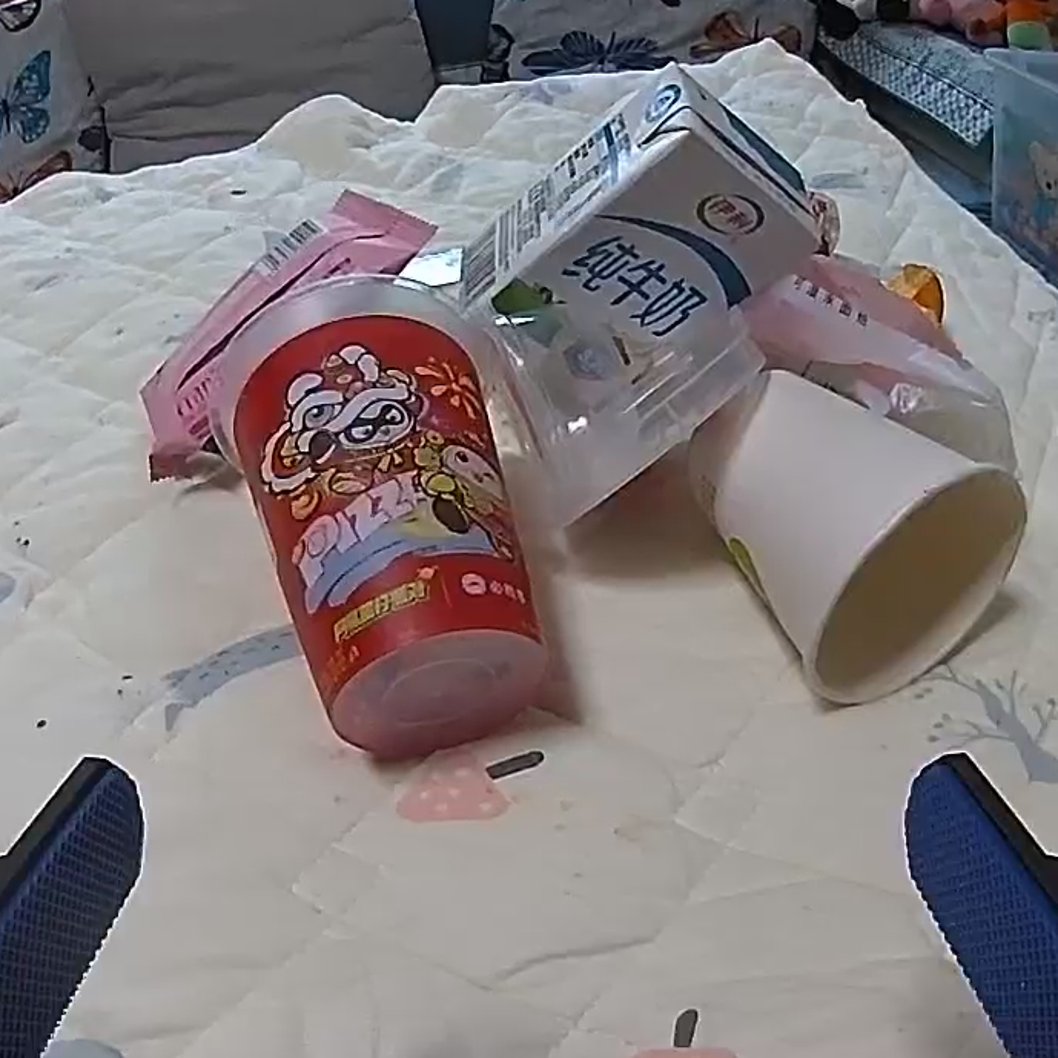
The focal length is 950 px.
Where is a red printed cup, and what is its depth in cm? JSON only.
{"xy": [350, 393], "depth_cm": 24.5}
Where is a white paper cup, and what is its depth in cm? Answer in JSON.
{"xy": [871, 539], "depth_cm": 21.0}
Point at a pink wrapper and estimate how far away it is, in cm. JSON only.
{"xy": [360, 234], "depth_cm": 34.1}
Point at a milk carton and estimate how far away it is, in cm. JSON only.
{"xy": [614, 275], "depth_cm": 28.8}
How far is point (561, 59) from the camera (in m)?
1.519
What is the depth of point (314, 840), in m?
0.223
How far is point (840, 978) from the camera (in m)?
0.184
